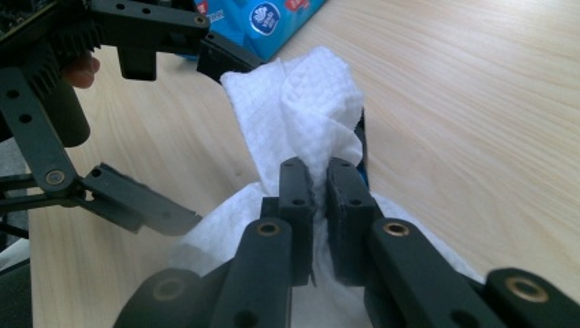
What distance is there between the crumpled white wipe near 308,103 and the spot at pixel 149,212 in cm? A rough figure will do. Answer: 7 cm
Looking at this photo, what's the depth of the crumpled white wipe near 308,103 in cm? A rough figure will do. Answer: 9 cm
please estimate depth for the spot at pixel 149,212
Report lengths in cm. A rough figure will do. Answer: 10 cm
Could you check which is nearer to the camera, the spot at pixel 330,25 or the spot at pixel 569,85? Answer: the spot at pixel 569,85
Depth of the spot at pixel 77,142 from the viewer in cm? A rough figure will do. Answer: 19 cm
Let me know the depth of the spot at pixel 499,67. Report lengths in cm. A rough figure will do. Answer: 24 cm
